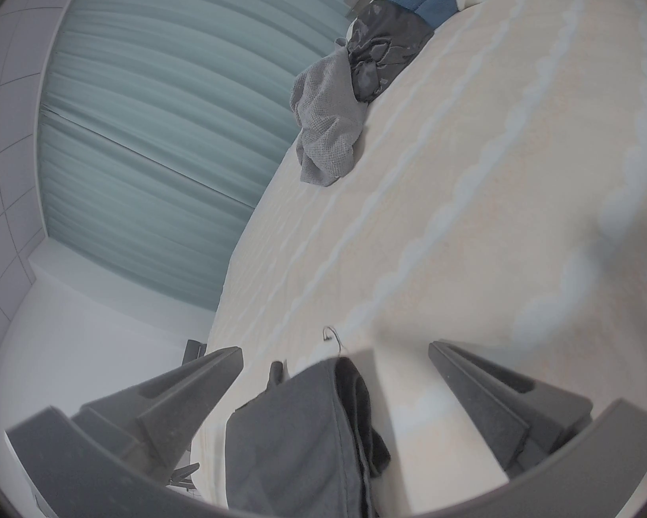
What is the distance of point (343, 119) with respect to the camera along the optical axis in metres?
0.233

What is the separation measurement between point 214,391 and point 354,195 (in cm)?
20.6

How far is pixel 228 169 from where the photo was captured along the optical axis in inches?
53.79

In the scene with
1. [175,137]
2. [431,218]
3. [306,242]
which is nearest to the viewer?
[431,218]

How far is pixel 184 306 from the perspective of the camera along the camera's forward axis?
7.336 ft

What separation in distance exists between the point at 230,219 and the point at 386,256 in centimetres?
174.1

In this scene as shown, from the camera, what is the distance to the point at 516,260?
7.1cm

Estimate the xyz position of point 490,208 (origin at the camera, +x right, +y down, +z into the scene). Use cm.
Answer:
(8.8, -2.6, 8.7)

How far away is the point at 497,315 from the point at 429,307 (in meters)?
0.037

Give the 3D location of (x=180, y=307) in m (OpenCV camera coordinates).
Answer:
(-1.750, 0.605, 2.195)

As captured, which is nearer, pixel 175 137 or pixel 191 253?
pixel 175 137

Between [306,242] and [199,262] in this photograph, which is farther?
[199,262]

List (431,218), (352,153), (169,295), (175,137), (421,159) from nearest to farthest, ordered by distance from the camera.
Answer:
1. (431,218)
2. (421,159)
3. (352,153)
4. (175,137)
5. (169,295)

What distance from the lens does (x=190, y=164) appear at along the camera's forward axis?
1286mm

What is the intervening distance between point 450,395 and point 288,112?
4.998ft

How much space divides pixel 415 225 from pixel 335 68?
0.952ft

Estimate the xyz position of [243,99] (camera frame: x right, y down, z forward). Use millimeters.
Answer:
(-530, -1027, 1067)

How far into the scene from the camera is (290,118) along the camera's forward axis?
1186 mm

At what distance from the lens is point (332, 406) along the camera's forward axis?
0.356ft

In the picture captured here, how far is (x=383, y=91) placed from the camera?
0.847ft

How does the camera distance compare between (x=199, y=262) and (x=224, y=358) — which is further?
(x=199, y=262)

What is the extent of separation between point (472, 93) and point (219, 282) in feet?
7.877

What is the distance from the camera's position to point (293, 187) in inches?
19.26
